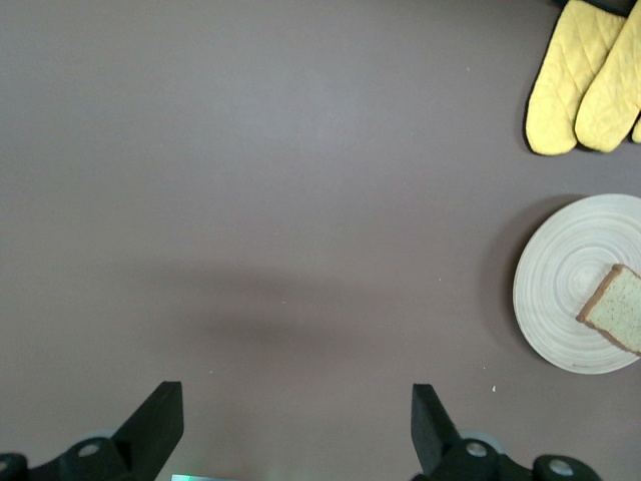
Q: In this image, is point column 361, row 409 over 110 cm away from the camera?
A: No
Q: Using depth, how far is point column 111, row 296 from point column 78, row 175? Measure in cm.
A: roughly 18.5 cm
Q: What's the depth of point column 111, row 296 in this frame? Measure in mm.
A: 593 mm from the camera.
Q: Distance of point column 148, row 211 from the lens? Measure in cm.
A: About 57.6 cm.
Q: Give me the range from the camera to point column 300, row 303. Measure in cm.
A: Close to 61.8 cm.
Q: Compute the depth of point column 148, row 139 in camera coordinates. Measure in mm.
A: Somewhere near 561 mm.
